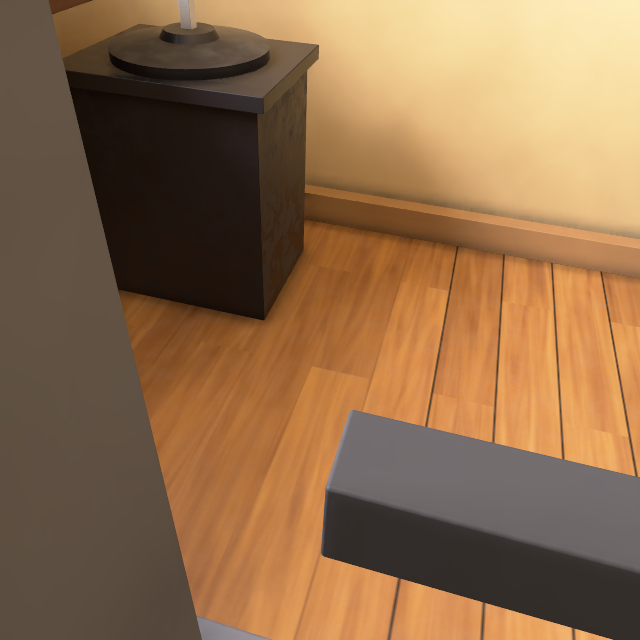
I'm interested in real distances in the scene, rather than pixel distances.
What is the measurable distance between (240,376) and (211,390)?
0.227 feet

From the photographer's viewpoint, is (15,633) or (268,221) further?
(268,221)

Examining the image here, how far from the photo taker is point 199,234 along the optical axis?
124.2 cm

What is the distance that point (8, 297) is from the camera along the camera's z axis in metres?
0.10

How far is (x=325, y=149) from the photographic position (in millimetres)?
1644

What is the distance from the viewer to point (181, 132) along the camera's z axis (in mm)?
1099

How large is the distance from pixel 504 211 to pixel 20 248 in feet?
5.39

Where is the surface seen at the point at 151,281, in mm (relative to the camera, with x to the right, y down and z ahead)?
(-405, -92, 1371)

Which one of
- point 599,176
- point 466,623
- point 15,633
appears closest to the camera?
point 15,633

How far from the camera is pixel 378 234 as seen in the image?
1666mm

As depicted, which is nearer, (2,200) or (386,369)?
(2,200)

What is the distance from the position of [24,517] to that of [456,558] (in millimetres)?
150

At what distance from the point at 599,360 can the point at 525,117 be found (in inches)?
24.91

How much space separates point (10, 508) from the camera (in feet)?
0.38

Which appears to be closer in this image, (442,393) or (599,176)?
(442,393)

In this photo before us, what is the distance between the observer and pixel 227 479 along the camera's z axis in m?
1.02

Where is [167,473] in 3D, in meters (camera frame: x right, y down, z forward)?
(-0.273, 0.274, 1.021)

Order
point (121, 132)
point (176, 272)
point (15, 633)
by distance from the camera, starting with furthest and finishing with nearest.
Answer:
point (176, 272) > point (121, 132) > point (15, 633)

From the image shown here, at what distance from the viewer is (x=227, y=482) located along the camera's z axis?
1.01 meters

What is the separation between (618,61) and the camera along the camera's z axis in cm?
131.4

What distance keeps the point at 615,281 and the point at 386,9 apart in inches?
36.02

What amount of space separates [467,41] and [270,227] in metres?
0.67

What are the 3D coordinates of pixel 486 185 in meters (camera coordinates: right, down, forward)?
(0.461, -0.372, 1.580)
